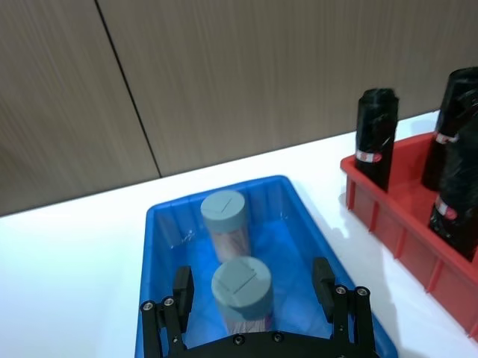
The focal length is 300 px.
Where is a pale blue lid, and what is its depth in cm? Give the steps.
Pixel: (222, 209)
Edge pixels: (202, 213), (245, 210)
Span in the image = √((245 - 202)² + (213 - 210)²) = 43 px
Physical span ≈ 4.5 cm
Depth = focal length · physical span / span in the image = 300 · 4.5 / 43 = 31.4 cm
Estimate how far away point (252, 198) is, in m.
0.372
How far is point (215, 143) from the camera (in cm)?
53.5
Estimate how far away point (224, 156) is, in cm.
55.4
